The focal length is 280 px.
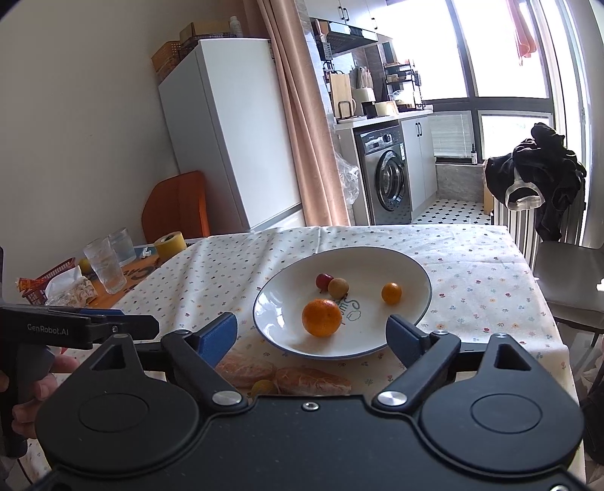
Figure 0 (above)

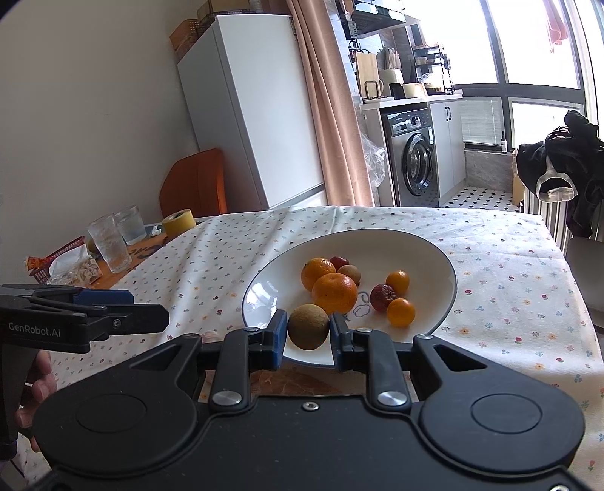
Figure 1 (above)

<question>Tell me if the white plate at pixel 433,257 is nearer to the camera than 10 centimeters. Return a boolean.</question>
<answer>False</answer>
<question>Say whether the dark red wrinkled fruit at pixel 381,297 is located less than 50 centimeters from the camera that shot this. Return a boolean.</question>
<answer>True</answer>
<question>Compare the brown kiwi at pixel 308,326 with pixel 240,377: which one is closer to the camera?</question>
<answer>The closer one is pixel 240,377.</answer>
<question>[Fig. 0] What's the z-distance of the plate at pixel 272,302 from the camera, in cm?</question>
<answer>That's 35.2 centimeters.</answer>
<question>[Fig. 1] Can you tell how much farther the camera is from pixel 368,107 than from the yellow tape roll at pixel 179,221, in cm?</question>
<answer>The gap is 81.9 centimeters.</answer>
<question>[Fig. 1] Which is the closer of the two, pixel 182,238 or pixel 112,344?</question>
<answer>Pixel 112,344, by the look of it.</answer>
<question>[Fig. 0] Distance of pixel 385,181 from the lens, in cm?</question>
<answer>Around 188.0 centimeters.</answer>
